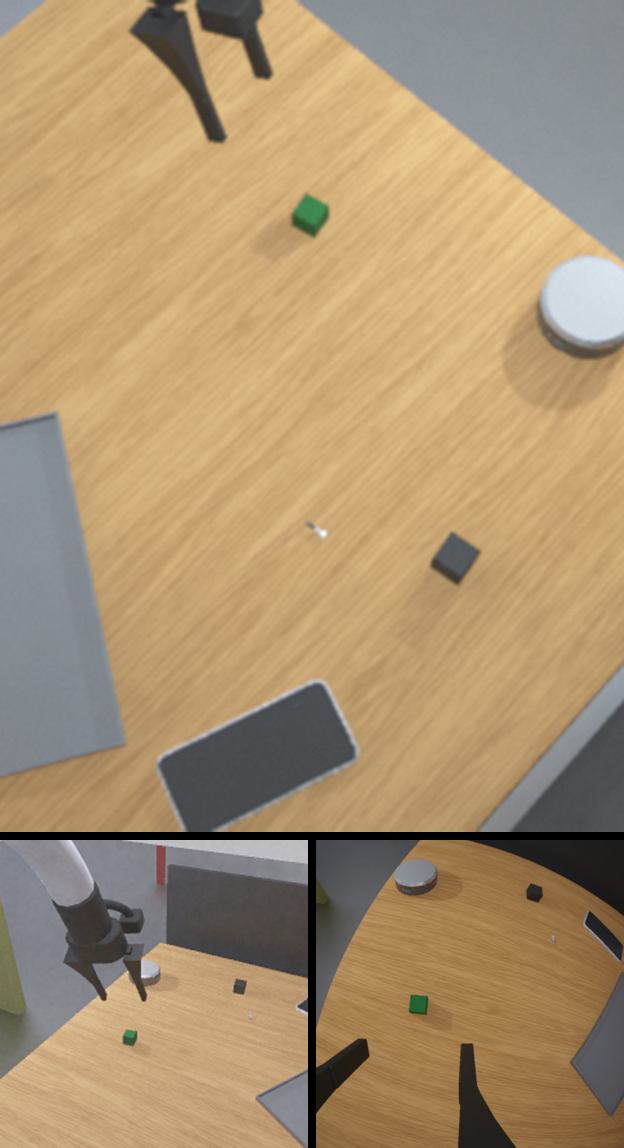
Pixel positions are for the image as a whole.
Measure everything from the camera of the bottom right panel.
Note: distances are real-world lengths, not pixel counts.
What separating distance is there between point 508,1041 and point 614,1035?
259 mm

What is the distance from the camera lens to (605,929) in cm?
38.6

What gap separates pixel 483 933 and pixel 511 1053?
20.7 cm

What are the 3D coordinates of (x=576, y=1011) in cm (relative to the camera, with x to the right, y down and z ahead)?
(20.3, 3.4, 32.3)

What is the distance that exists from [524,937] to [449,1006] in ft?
0.625

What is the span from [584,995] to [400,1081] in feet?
1.206

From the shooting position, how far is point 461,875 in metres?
0.352

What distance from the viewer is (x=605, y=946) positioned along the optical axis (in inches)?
14.77

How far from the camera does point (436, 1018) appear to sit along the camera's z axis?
0.915ft

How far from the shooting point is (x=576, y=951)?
35.6 centimetres

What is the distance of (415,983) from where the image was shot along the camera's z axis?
28.5 cm

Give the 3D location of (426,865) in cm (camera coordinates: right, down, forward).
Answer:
(-8.3, -24.9, 30.3)

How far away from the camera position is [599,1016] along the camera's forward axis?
329 millimetres

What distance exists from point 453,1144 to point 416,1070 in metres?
0.139

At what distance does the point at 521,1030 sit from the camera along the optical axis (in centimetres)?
29.6

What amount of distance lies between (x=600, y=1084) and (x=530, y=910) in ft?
1.286

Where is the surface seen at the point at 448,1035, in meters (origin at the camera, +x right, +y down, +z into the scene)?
(-0.031, 0.063, 0.276)

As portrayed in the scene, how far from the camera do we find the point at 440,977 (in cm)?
29.4
